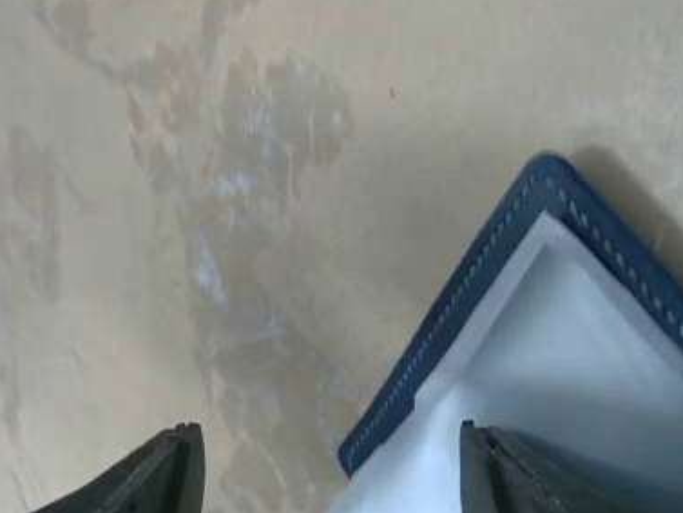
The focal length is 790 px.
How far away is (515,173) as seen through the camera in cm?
14.8

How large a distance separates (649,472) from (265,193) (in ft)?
0.416

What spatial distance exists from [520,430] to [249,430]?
0.385 ft

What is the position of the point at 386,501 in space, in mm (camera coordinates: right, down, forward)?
(10, 56, 178)

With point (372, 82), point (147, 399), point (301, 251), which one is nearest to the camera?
point (372, 82)

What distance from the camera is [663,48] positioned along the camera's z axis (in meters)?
0.122

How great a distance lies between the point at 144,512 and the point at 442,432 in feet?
0.247

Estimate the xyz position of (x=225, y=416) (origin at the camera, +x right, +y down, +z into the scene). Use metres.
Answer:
(-0.038, 0.052, 0.254)

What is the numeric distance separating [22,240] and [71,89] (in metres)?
0.120

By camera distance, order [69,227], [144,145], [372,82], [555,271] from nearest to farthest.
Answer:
[555,271], [372,82], [144,145], [69,227]

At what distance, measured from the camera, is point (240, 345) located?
0.789 ft

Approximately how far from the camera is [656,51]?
0.123 metres

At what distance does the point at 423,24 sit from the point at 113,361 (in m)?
0.220

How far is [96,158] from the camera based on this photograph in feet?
1.028

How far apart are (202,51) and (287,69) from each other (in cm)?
4.6

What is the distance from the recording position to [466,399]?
0.509 ft

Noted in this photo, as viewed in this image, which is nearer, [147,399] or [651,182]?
[651,182]

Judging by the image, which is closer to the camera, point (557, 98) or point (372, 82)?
point (557, 98)

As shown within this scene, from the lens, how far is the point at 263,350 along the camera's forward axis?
230mm

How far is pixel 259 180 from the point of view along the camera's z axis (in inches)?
8.64

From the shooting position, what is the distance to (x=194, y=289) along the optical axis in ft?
0.852

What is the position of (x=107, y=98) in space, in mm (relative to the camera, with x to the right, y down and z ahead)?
(-88, -59, 296)

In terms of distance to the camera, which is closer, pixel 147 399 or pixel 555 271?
pixel 555 271
